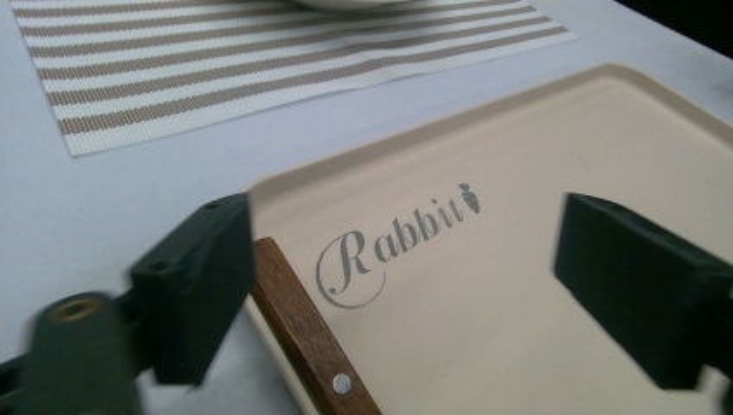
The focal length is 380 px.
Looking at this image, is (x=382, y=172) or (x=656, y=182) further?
(x=656, y=182)

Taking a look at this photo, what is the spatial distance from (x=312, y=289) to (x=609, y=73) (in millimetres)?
331

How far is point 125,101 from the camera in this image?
19.5 cm

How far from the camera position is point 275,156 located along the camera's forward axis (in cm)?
19.2

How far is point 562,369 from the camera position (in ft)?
0.492

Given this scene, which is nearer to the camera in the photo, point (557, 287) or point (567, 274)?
point (567, 274)

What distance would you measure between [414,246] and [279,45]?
0.582 ft

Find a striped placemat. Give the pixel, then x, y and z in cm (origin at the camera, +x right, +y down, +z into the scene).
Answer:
(260, 70), at (-6.8, -8.7, 23.8)

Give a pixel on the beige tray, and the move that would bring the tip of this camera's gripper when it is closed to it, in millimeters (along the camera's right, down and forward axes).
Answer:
(535,173), offset (91, -22, 112)

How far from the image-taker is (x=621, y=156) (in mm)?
258

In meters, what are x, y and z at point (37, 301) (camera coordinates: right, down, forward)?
(-0.112, 0.032, 0.127)

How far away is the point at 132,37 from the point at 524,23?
35.5cm

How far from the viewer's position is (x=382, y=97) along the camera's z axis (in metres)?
0.248

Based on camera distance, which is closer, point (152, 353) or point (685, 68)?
point (152, 353)

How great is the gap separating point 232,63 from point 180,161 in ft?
0.297

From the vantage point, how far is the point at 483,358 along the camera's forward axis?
14.6 centimetres

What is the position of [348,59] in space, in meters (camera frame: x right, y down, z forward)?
(-0.013, -0.105, 0.266)

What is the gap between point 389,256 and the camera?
0.165 metres

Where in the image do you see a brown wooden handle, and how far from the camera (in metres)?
[303,332], 0.125 metres

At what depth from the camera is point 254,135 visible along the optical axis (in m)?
0.199
